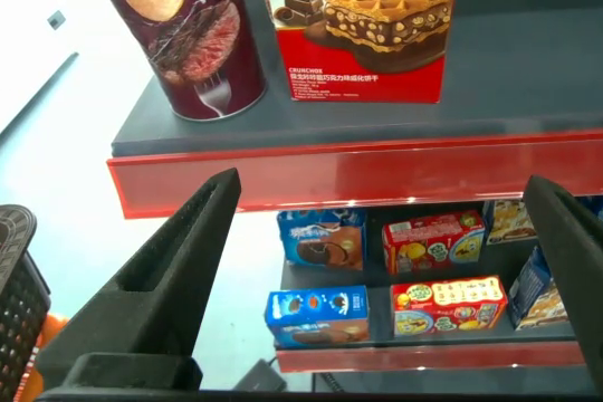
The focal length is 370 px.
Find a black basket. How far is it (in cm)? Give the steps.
Position in the image: (21, 288)
Edge pixels: (22, 208), (22, 374)
Apparent span = 374 - 208 = 166 px
Physical span ≈ 12.6 cm
Depth = focal length × physical span / apparent span = 370 × 12.6 / 166 = 28.1 cm
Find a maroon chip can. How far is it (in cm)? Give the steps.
Position in the image: (192, 32)
Edge pixels: (151, 63), (251, 36)
Apparent span = √((251 - 151)² + (63 - 36)²) = 104 px
Physical span ≈ 5.9 cm
Depth = focal length × physical span / apparent span = 370 × 5.9 / 104 = 21.0 cm
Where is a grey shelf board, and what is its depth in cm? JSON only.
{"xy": [562, 66], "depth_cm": 24.5}
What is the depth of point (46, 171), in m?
1.616
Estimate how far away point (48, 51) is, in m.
2.008
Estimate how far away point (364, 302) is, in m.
0.484
